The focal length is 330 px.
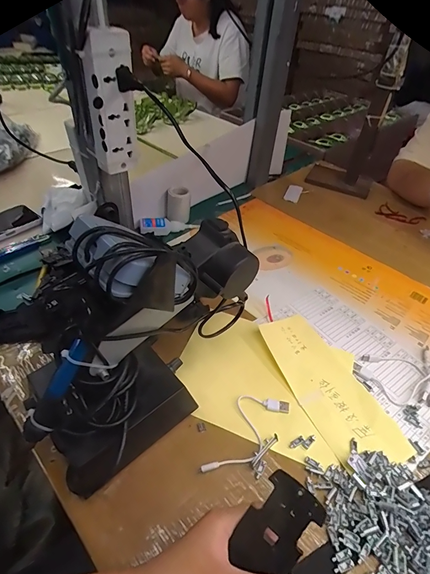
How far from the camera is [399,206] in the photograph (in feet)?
2.543

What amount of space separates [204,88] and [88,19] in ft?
4.009

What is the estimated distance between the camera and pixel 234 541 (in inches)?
10.43

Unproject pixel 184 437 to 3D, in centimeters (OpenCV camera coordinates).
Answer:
(-3.4, 16.6, 36.8)

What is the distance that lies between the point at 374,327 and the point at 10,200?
0.854 meters

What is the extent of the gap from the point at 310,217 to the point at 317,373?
40.1cm

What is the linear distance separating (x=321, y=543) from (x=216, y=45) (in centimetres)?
162.2

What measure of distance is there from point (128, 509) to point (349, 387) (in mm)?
286

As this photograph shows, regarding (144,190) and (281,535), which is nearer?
(281,535)

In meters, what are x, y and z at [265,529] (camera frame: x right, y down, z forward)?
(0.040, 0.189, 0.262)

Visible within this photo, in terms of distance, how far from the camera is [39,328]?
0.431 meters

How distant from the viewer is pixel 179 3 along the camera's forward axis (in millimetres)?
1329

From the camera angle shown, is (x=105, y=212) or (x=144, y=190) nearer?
(x=105, y=212)

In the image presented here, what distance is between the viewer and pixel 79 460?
30.2 centimetres

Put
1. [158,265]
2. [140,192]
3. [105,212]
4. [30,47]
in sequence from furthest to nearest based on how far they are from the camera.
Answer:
[30,47] → [140,192] → [105,212] → [158,265]

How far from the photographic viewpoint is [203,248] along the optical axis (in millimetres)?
330

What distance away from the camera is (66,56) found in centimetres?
41.5

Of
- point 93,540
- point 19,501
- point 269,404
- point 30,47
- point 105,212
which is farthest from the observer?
point 30,47

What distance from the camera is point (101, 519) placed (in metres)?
0.317

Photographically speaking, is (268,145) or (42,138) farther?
(42,138)

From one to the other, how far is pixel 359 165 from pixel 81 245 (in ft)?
2.476

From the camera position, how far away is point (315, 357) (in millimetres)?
451

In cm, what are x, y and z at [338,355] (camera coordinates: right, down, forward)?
(16.8, 9.4, 45.7)
